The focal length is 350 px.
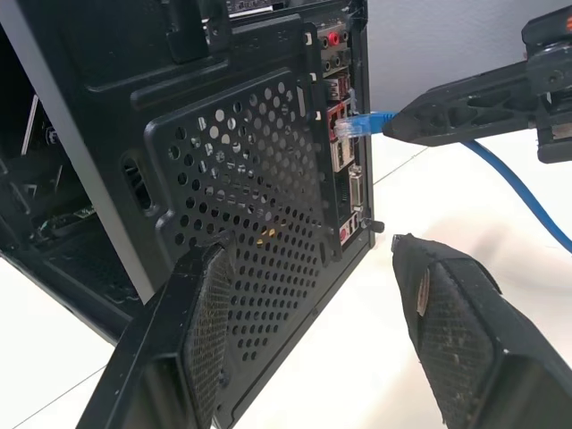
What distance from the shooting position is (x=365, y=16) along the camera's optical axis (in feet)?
0.699

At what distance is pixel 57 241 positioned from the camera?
1.286 ft

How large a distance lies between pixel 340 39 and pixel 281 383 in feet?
0.682

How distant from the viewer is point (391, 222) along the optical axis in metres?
0.332

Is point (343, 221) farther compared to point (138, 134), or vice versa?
point (343, 221)

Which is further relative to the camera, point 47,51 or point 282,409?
point 282,409

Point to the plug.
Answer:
[357, 125]

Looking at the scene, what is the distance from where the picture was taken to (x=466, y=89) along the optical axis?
0.159 metres

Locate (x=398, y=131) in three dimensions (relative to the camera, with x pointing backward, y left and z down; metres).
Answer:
(-0.196, -0.062, -0.047)

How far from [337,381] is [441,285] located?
160 mm

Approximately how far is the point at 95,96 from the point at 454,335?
0.373 feet

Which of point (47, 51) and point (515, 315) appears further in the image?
point (47, 51)

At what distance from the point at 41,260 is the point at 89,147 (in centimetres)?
32.8

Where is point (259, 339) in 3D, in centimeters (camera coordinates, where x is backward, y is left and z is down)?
(-19.6, 1.5, 6.8)

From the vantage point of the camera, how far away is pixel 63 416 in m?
0.215

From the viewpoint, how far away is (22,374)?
0.247 metres

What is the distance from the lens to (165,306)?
0.069m

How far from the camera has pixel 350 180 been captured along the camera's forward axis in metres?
0.253
